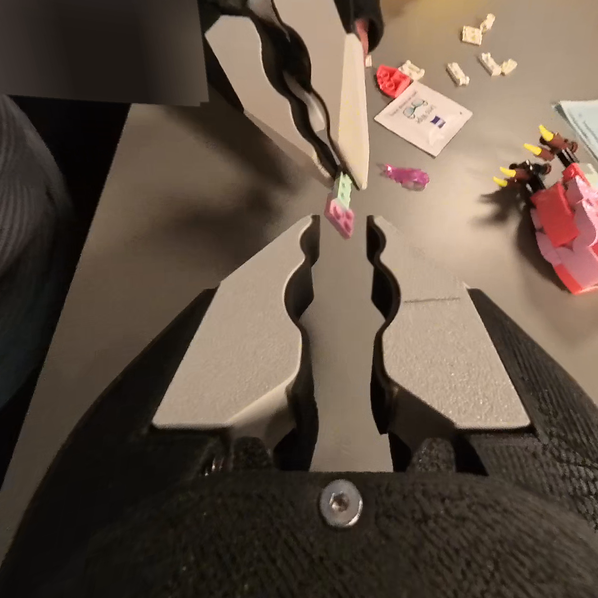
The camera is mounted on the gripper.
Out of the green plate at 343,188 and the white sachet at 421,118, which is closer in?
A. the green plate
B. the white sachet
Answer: A.
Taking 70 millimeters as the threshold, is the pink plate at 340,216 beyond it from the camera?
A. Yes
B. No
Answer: A.
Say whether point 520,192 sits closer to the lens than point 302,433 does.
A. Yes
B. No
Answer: B.
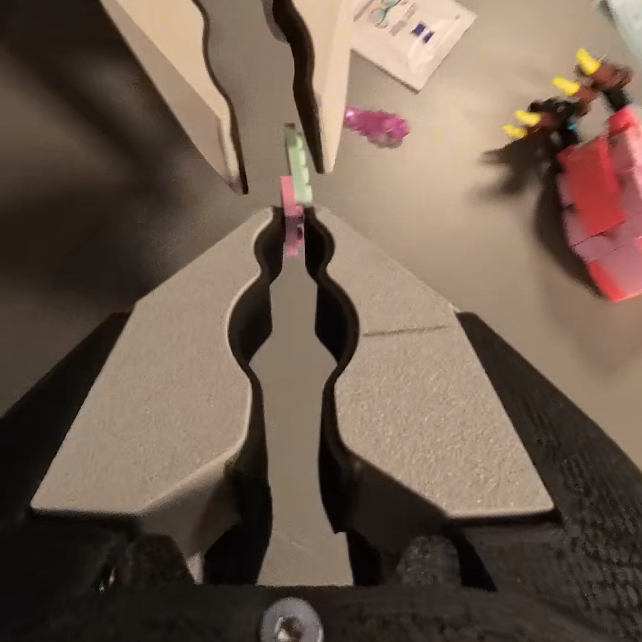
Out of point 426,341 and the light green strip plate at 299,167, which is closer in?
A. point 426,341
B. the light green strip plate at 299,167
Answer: A.
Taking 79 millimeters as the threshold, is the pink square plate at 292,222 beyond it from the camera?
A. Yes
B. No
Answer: A.
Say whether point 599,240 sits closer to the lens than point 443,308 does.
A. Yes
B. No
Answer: B.
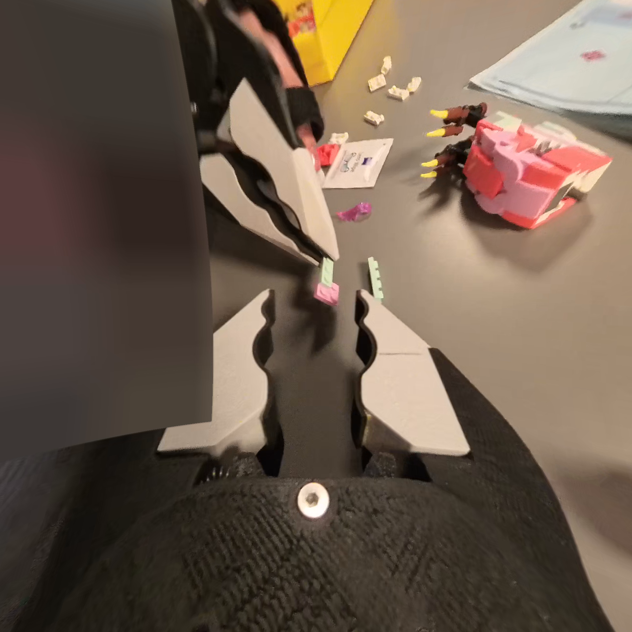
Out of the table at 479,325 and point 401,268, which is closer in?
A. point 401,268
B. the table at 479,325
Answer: B.
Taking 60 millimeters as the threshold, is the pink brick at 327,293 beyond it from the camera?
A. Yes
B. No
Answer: A.
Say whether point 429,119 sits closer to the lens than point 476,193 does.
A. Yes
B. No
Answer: B.
